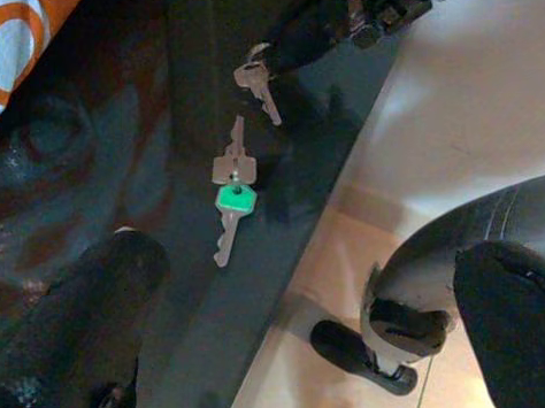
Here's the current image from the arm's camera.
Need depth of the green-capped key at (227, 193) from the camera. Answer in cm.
about 27.0 cm

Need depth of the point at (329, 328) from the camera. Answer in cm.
about 78.8 cm

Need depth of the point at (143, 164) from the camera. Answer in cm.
about 27.9 cm

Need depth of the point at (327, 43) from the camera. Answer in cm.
about 26.1 cm

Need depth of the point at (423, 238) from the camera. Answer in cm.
about 45.7 cm

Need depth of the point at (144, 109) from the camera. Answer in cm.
about 29.6 cm

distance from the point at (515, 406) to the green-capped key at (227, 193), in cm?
about 20.6 cm

